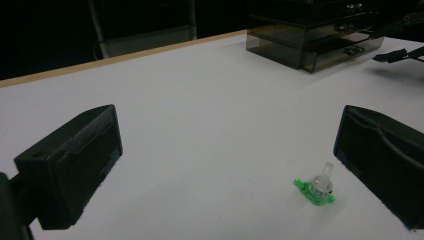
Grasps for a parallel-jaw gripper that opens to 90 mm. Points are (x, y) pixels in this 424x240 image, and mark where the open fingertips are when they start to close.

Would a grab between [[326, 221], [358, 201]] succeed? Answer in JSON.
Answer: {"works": false, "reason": "misses"}

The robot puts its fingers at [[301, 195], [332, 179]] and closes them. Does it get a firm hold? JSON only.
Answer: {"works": true}

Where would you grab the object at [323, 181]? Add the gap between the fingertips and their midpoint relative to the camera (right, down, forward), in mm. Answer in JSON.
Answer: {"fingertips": [[297, 177], [346, 201]], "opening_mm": 36, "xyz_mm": [83, 52, 163]}

